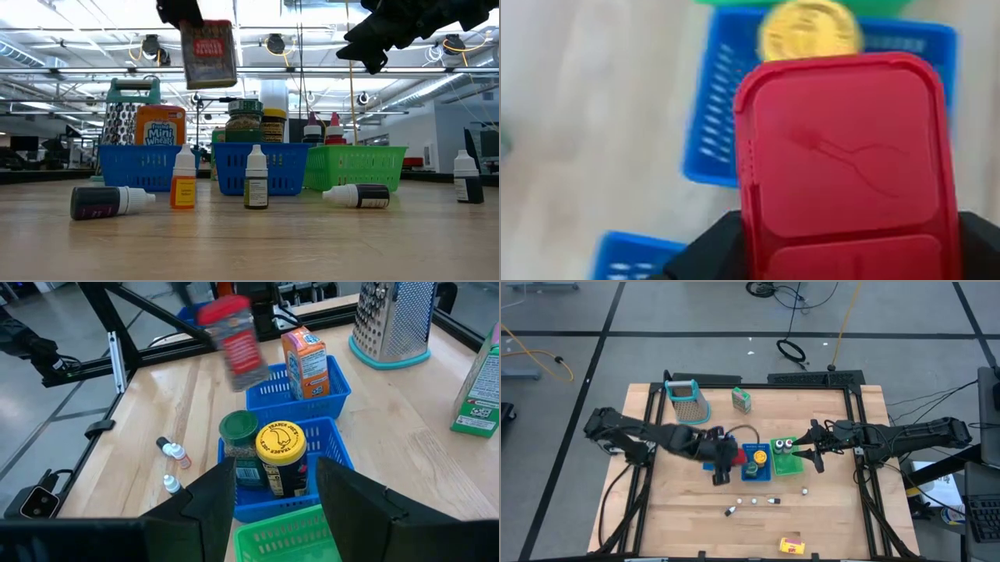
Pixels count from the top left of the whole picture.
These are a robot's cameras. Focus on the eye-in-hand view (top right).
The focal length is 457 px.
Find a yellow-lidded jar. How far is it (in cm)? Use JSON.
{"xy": [809, 30], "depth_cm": 22.2}
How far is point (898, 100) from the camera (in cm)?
9.6
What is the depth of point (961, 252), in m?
0.098
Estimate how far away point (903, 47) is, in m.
0.284
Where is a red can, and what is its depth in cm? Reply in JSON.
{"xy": [848, 201], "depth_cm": 9.4}
